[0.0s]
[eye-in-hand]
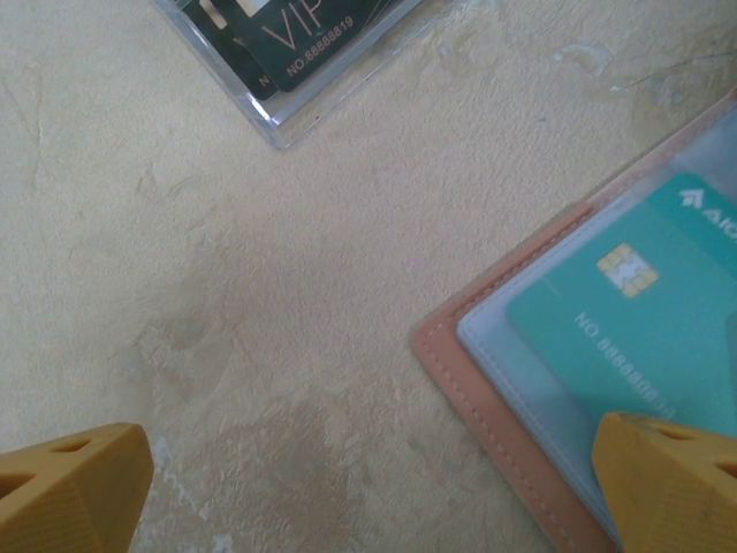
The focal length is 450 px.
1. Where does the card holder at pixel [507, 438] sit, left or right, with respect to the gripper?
right
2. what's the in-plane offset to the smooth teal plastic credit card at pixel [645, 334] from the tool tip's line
right: 6.2 cm / up: 1.6 cm
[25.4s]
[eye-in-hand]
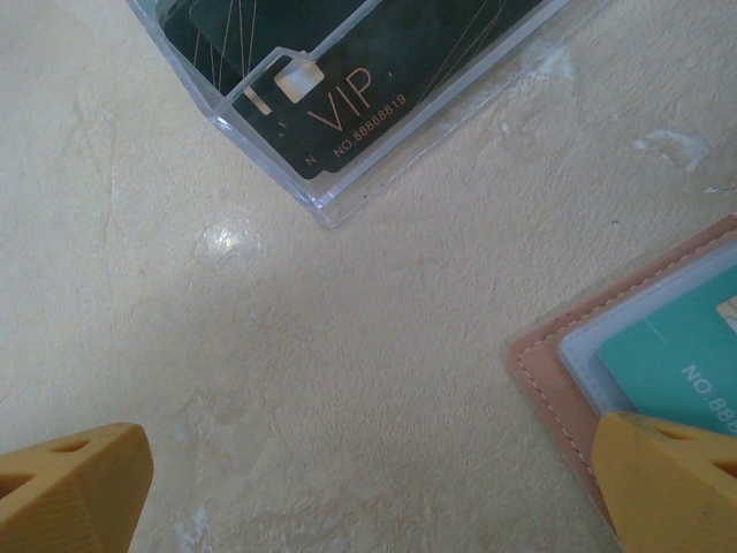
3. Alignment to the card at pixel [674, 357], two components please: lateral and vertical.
right: 6.3 cm / up: 1.7 cm
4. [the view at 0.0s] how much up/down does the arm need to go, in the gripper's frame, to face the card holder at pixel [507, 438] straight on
down: 1.2 cm
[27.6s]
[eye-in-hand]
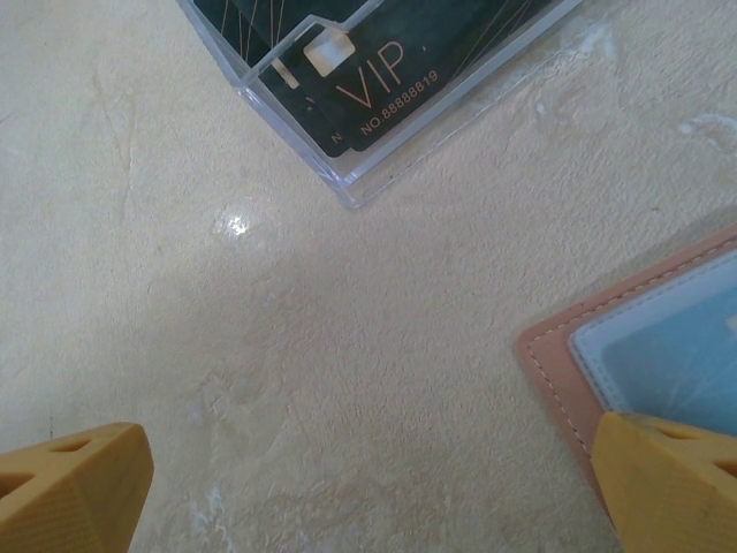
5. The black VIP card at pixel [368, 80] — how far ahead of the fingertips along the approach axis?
5.8 cm
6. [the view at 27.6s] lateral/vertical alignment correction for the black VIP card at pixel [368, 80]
right: 0.0 cm / up: 6.6 cm
